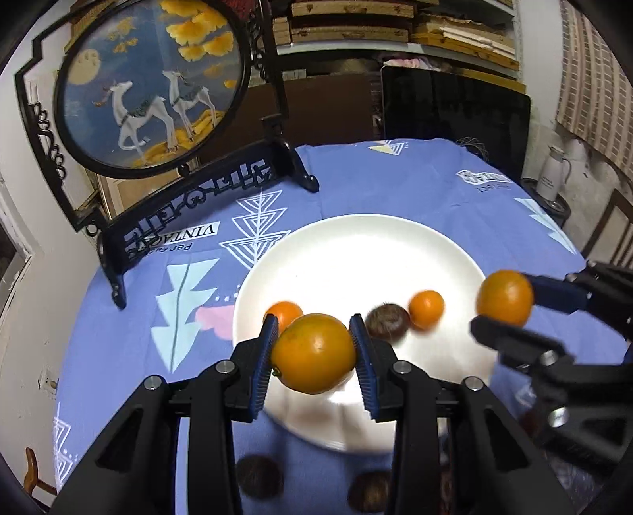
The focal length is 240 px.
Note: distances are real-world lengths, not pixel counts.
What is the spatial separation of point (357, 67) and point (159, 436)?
4.123ft

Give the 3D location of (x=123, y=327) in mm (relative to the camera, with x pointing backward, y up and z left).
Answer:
(-249, -95, 266)

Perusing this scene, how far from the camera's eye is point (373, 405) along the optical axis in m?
0.067

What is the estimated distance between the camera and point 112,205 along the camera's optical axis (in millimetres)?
966

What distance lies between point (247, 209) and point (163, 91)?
244mm

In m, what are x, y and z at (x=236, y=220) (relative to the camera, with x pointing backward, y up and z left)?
(-0.379, 0.060, 0.130)

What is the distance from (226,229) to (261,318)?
0.194m

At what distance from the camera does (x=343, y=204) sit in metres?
0.376

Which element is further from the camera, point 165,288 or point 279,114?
point 279,114

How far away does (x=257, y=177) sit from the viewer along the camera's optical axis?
41.7 cm

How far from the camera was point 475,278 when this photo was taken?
0.218 m

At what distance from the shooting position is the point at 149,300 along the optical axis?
278 mm

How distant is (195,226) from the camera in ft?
1.254

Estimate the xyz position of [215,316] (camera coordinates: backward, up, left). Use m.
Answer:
(-0.253, -0.066, 0.113)

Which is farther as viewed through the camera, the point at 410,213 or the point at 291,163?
the point at 291,163

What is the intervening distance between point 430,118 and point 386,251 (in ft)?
3.226

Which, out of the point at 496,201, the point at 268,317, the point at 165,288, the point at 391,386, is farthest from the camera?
the point at 496,201

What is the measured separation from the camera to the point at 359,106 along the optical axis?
939mm

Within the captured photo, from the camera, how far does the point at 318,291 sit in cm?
25.8

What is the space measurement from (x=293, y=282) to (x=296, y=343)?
0.580 ft

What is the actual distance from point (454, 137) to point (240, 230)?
1.129 m

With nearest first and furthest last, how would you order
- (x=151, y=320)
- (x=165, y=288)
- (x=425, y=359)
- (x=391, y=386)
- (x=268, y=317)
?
(x=391, y=386) → (x=268, y=317) → (x=425, y=359) → (x=151, y=320) → (x=165, y=288)

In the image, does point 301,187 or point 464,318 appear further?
point 301,187
